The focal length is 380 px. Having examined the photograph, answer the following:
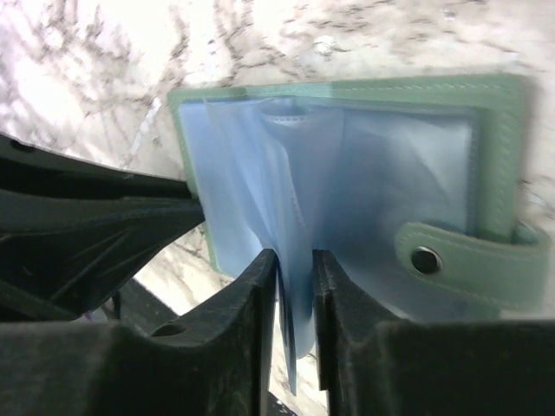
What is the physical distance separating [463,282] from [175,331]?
83 mm

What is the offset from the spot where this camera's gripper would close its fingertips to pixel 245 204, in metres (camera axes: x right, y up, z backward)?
(-0.021, 0.021, -0.019)

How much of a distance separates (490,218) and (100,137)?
26.7cm

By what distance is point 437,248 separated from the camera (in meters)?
0.110

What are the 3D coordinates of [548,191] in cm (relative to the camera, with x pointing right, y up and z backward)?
(7.3, 0.5, -9.4)

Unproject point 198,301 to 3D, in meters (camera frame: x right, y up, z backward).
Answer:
(-0.056, -0.066, -0.273)

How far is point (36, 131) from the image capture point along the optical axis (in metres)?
0.383

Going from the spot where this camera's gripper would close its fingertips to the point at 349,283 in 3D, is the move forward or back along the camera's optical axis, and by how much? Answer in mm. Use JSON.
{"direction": "back", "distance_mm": 46}

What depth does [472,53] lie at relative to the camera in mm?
96

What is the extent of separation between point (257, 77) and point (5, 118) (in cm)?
41.2

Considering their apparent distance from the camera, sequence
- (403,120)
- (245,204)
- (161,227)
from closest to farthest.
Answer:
(403,120) → (245,204) → (161,227)

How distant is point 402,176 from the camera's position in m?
0.119

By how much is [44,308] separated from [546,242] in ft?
0.636

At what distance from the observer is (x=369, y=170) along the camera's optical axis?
0.413ft

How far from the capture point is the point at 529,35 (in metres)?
0.086

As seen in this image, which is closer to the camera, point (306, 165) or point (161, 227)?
point (306, 165)

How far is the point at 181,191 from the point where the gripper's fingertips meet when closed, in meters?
0.087

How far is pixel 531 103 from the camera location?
90 mm

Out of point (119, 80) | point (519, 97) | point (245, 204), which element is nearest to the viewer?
point (519, 97)

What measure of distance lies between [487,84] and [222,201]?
12.6 centimetres

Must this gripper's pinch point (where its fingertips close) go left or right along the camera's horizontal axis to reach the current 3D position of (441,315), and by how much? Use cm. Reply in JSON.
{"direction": "right", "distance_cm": 5.0}

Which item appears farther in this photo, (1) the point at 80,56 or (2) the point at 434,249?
(1) the point at 80,56

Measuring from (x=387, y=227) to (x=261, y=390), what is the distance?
2.69 inches

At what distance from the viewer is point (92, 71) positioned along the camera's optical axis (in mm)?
254

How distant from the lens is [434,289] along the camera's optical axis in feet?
0.396

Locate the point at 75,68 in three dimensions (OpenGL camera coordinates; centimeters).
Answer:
(-13.7, 9.6, -27.0)

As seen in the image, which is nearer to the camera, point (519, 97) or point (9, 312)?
point (519, 97)
